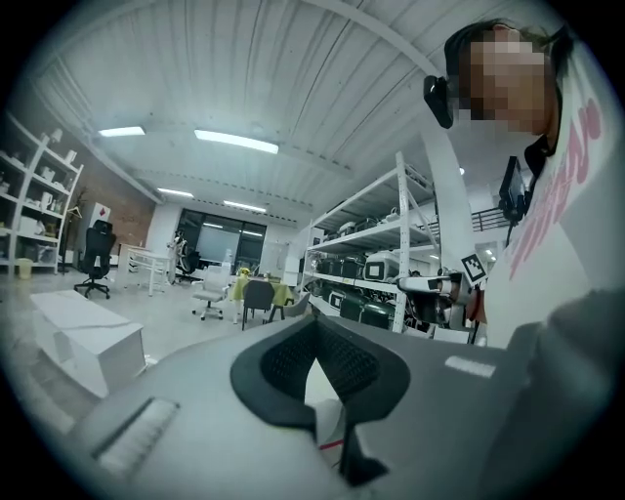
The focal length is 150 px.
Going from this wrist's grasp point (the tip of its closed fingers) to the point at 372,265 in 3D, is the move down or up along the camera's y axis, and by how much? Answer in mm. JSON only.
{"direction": "down", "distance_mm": 116}

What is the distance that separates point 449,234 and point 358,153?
1.849 metres

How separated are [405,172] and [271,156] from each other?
7.522ft

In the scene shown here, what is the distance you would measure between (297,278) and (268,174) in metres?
3.759

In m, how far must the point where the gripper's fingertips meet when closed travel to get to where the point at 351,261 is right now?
1.423

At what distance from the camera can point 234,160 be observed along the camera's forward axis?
98.65 inches

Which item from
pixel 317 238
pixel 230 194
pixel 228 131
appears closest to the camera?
pixel 228 131

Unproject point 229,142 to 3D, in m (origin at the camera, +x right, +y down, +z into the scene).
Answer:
(-1.155, -1.396, 1.583)

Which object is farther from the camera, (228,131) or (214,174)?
(214,174)

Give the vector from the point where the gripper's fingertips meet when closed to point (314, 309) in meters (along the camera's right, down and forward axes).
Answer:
(-0.004, 0.943, 2.081)

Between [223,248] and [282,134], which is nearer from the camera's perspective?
[282,134]

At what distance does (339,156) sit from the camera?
7.308 feet

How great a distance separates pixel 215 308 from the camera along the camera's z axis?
223.8 cm

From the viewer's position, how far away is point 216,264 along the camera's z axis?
14.780 feet

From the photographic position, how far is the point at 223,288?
2.152 metres

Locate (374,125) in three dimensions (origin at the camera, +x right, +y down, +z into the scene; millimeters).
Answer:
(775, -1558, 1523)

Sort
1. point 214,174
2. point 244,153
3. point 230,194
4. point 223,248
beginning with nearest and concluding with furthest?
point 244,153 < point 214,174 < point 230,194 < point 223,248

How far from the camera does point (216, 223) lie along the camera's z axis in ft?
15.025

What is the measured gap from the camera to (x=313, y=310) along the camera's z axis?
2.166 metres

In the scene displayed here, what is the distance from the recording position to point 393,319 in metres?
0.916

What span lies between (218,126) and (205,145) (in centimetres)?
66.7

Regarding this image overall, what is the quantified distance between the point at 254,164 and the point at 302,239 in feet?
11.446

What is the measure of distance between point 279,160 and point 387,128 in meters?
1.871

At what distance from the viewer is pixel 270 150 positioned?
1.776 meters

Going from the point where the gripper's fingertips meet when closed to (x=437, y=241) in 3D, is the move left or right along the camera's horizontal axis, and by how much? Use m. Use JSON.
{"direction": "right", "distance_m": 0.986}

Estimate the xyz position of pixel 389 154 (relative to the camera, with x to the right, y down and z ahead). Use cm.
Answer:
(116.4, -142.1, 195.4)
